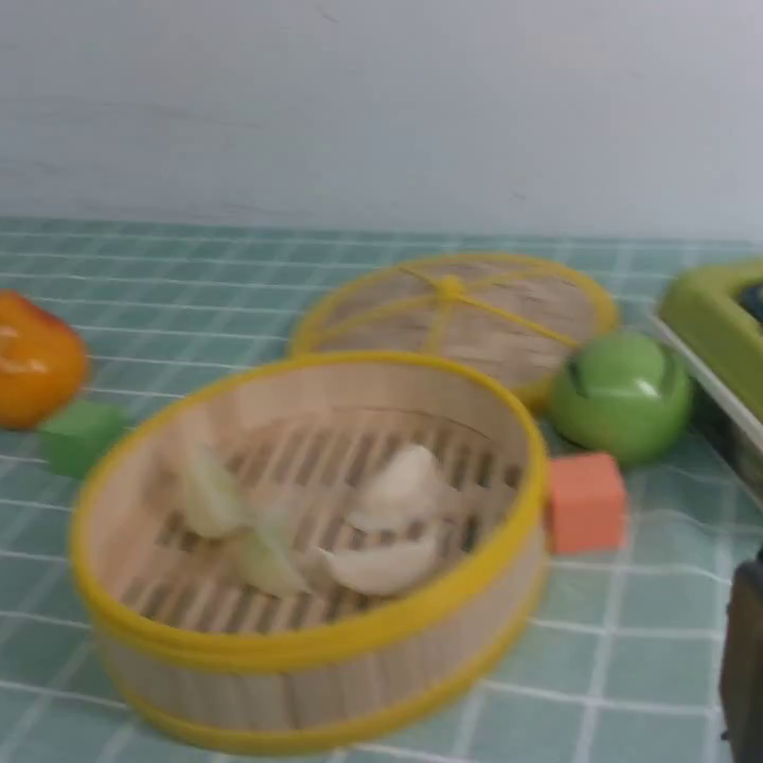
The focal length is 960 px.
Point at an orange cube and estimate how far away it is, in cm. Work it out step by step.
Pixel: (585, 515)
Edges: (586, 454), (586, 552)
Size in the image = 552 - 454 = 98 px
Real size ~ 4.9 cm
Depth = focal length * real size / size in the image = 960 * 4.9 / 98 = 48.0 cm
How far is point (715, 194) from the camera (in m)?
0.73
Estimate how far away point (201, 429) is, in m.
0.53
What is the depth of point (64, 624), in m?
0.48
